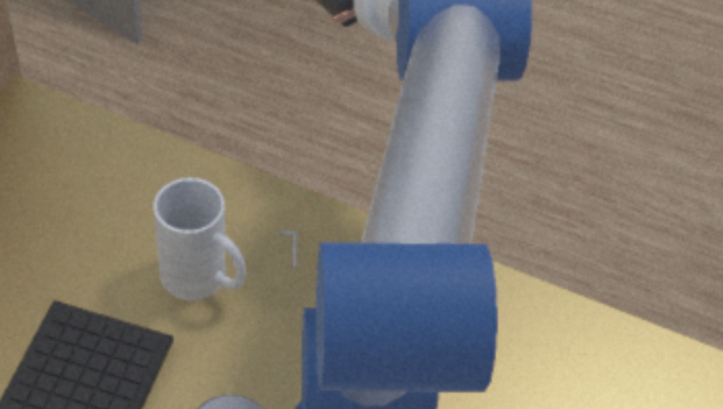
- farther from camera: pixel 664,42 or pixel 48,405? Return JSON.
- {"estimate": "pixel 664,42"}
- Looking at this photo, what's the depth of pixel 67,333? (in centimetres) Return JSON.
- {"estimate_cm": 118.5}
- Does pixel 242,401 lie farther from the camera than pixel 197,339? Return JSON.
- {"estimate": false}
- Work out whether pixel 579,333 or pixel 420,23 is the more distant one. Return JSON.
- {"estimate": "pixel 579,333"}
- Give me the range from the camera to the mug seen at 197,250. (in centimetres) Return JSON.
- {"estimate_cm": 118.0}
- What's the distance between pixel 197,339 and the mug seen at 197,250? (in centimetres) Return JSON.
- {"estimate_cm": 9.6}
